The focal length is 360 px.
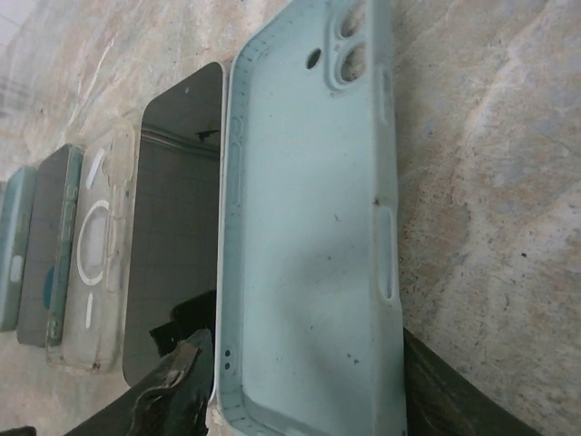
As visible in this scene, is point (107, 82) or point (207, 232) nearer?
point (207, 232)

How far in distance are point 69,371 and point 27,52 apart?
17.80 inches

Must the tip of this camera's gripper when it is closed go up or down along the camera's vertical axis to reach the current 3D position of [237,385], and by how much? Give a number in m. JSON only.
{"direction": "down", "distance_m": 0.026}

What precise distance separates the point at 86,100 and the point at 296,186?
253mm

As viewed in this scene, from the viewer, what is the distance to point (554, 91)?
0.086 meters

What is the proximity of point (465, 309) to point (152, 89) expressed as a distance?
8.32 inches

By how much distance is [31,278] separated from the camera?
0.898 ft

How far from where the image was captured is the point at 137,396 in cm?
6.1

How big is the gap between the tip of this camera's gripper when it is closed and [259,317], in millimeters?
39

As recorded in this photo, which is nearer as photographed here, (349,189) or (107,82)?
(349,189)

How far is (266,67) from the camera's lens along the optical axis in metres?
0.150

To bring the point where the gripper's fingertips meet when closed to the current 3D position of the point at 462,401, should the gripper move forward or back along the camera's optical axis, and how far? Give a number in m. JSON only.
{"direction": "back", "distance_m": 0.035}

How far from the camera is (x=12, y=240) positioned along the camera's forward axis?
1.049 ft

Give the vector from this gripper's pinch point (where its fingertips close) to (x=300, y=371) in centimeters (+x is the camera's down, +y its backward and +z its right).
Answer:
(1.5, -2.0, 0.0)

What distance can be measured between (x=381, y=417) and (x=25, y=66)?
57.8 centimetres

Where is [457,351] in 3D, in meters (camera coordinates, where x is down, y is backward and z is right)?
(0.033, -0.089, 0.041)

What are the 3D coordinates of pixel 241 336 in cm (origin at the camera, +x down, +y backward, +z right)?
(4.4, -13.4, -2.0)

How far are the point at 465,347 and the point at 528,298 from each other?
0.019 meters

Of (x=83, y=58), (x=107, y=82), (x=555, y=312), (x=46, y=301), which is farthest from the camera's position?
(x=83, y=58)

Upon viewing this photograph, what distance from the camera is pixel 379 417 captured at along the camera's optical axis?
84 millimetres

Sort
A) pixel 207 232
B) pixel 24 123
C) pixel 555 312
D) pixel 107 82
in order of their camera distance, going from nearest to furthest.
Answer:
pixel 555 312, pixel 207 232, pixel 107 82, pixel 24 123

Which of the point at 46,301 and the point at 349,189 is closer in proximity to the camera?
the point at 349,189

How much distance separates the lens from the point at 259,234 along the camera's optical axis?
0.451 ft

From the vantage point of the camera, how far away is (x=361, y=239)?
4.10 inches

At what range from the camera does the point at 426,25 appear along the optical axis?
0.110 metres

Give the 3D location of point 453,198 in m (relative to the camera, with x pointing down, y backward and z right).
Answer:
(-0.005, -0.096, 0.043)

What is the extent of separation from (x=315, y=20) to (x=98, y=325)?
198mm
